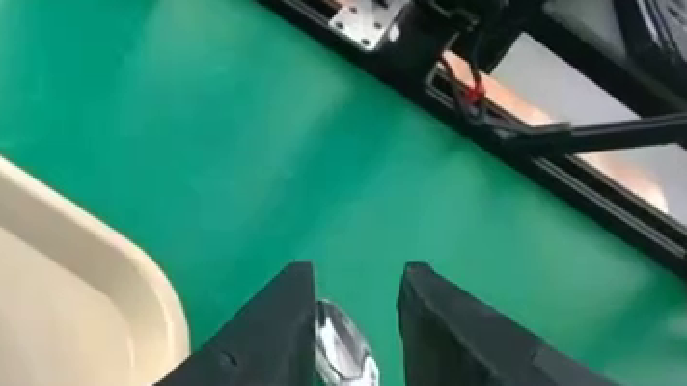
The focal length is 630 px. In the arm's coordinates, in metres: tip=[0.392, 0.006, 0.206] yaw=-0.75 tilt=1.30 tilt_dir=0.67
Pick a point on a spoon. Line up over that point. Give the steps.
Spoon: pixel (348, 369)
Spot straight below the gripper: below the picture
Offset right in the picture ≈ 0.114 m
Offset up in the picture ≈ 0.136 m
Picture right, in the arm's axes = (cos(yaw), sin(yaw)) = (cos(-0.75), sin(-0.75)) = (0.732, -0.682)
Picture up, in the arm's axes = (-sin(yaw), cos(yaw)) = (0.682, 0.732)
Move = offset right × picture right + offset up × picture up = 0.114 × (0.732, -0.682) + 0.136 × (0.682, 0.732) = (0.176, 0.022) m
Target = tip + move = (0.392, 0.006) + (0.176, 0.022) = (0.568, 0.028) m
Distance to move = √(0.176² + 0.022²) = 0.177 m
Already lined up (within 0.02 m)? 0.177 ≥ 0.02, so no
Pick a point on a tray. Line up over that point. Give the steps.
Tray: pixel (74, 302)
Spot straight below the gripper: below the picture
Offset right in the picture ≈ -0.036 m
Offset up in the picture ≈ 0.131 m
Picture right, in the arm's axes = (cos(yaw), sin(yaw)) = (cos(-0.75), sin(-0.75)) = (0.732, -0.682)
Picture up, in the arm's axes = (-sin(yaw), cos(yaw)) = (0.682, 0.732)
Move = offset right × picture right + offset up × picture up = -0.036 × (0.732, -0.682) + 0.131 × (0.682, 0.732) = (0.063, 0.120) m
Target = tip + move = (0.392, 0.006) + (0.063, 0.120) = (0.455, 0.126) m
Distance to move = √(0.063² + 0.120²) = 0.136 m
Already lined up (within 0.02 m)? 0.136 ≥ 0.02, so no
